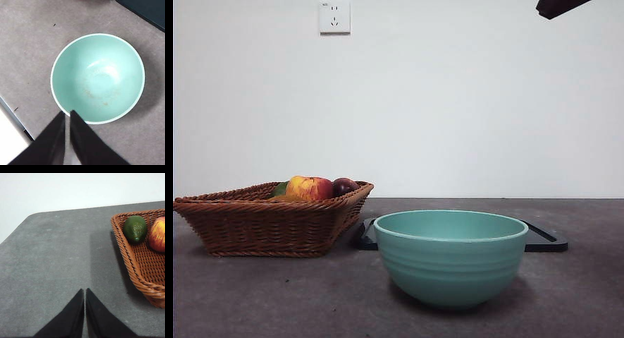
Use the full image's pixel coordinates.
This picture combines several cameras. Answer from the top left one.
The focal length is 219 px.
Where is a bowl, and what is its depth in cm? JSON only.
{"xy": [97, 77], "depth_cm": 33.1}
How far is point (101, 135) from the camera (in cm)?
30.6
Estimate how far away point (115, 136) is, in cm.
30.1
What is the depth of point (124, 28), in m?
0.35
